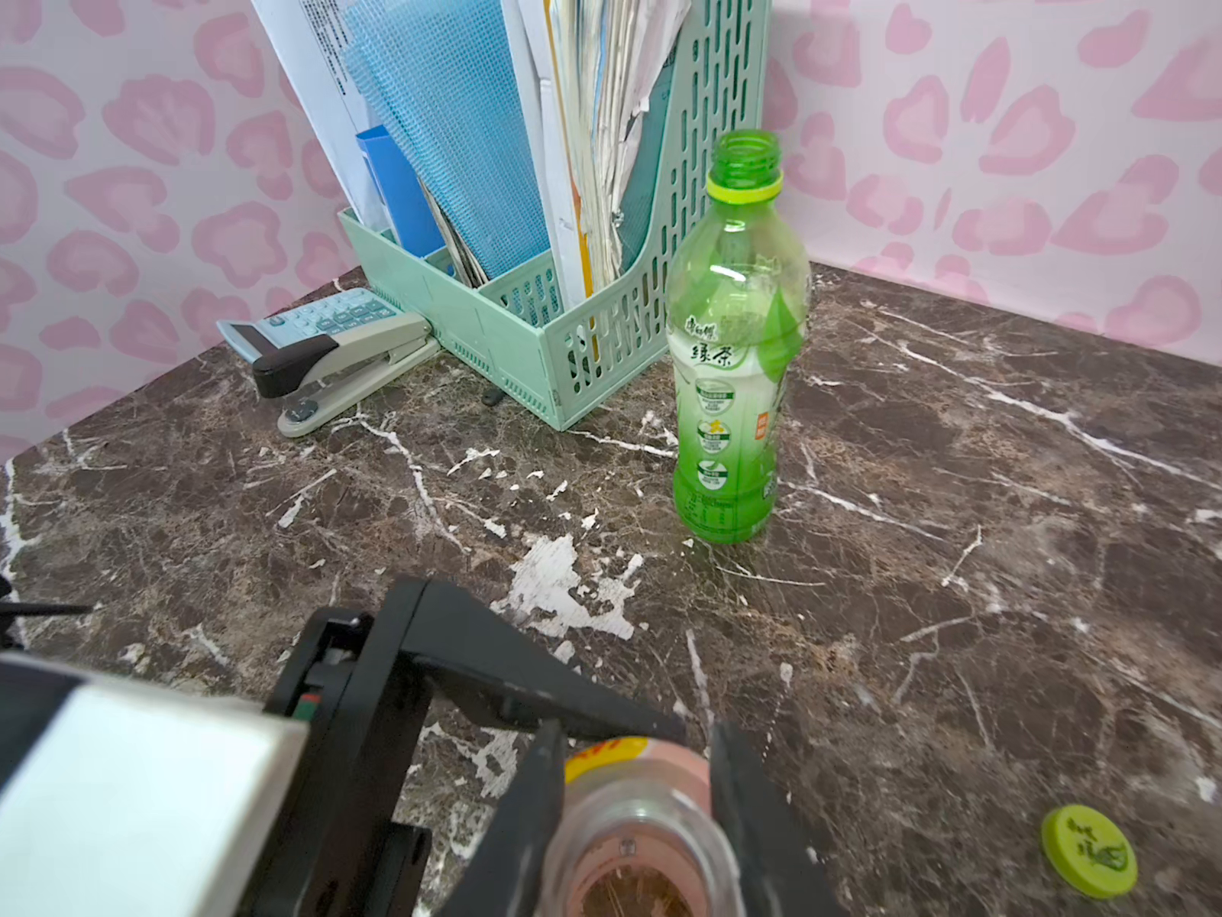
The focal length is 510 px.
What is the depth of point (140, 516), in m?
0.40
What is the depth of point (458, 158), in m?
0.38
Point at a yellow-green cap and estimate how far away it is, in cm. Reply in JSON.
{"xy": [1088, 850], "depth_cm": 21.9}
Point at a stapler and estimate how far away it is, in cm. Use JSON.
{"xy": [337, 364], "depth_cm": 44.2}
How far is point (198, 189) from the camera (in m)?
0.53
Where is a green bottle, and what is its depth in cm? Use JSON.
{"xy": [732, 356], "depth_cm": 23.2}
